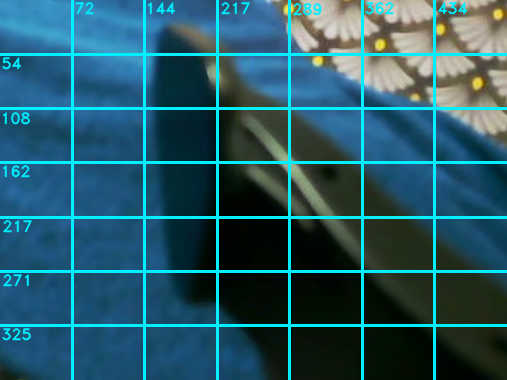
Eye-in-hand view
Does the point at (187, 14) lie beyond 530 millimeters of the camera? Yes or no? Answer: no
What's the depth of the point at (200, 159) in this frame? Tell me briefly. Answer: The camera is 92 millimeters from the point at (200, 159).
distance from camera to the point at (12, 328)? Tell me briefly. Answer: I'd say 195 millimeters.
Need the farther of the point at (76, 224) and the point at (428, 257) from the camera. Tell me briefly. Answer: The point at (76, 224), it's more distant.
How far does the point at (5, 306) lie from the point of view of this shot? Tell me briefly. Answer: About 197 millimeters.
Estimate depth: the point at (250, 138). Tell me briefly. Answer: Roughly 89 millimeters from the viewpoint.
